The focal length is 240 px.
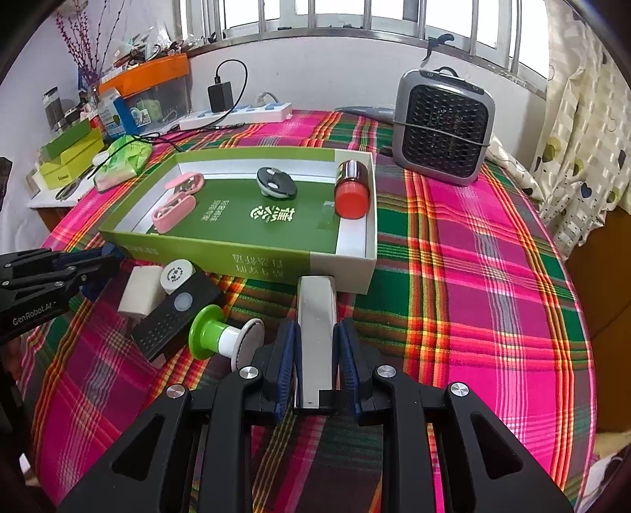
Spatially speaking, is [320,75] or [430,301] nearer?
[430,301]

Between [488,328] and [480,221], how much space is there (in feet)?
0.427

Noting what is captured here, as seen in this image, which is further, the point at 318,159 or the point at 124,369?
the point at 318,159

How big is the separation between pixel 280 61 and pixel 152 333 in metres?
0.680

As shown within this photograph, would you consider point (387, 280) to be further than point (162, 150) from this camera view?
No

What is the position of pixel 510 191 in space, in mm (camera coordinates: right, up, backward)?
(298, 111, -266)

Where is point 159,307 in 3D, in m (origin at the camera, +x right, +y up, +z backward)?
(-0.095, -0.026, -0.127)

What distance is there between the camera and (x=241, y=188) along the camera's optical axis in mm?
239

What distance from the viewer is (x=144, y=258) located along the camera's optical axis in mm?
173

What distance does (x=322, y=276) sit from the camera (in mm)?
141

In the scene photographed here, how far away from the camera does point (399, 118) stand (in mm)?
226

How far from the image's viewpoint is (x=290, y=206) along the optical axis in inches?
8.53

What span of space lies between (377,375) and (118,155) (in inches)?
17.70

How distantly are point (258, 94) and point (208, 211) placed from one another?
551 millimetres

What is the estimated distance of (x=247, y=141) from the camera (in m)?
0.323

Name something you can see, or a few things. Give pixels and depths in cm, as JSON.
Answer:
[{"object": "grey heater", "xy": [444, 130], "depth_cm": 20.7}, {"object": "silver metal bar", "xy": [316, 336], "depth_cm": 11.8}]

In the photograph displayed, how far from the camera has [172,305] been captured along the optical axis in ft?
0.419

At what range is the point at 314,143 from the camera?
30.4 centimetres
